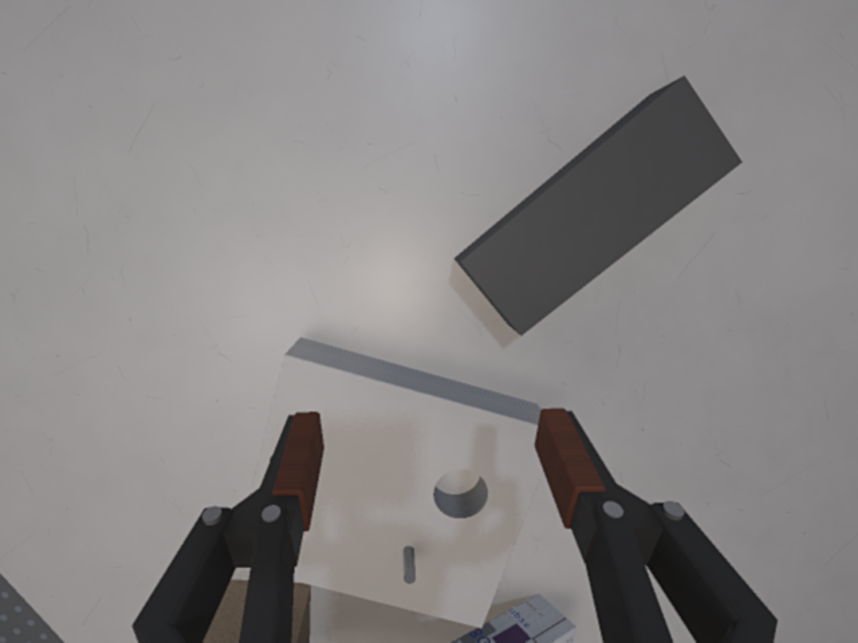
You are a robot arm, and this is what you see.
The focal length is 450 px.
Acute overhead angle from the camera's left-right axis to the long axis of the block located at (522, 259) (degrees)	39
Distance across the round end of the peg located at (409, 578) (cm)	0.7
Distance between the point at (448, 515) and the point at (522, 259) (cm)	14.5
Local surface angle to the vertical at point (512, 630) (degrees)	0
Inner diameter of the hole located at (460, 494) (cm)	3.0
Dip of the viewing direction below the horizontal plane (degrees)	78
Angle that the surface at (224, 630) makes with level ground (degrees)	90
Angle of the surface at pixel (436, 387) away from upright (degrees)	0
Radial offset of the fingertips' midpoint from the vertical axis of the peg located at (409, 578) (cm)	11.0
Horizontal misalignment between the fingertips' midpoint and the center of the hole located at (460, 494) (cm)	7.8
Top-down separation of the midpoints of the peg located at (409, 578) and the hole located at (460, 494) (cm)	4.5
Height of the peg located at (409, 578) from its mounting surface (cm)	2.0
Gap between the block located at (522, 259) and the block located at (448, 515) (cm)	4.2
